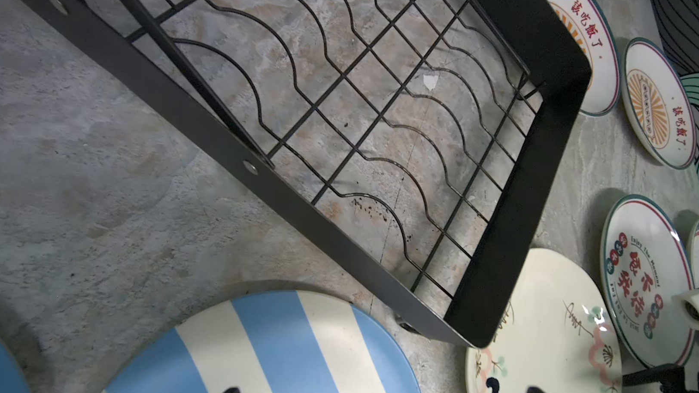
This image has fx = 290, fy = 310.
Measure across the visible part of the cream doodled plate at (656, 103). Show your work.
Physical span ≈ 19.9 cm
Edges: (630, 41), (683, 168)
Span in pixels = √((683 - 630)² + (168 - 41)²) = 138 px
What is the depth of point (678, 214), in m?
0.453
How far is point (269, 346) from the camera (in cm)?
17.9
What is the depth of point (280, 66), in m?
0.205
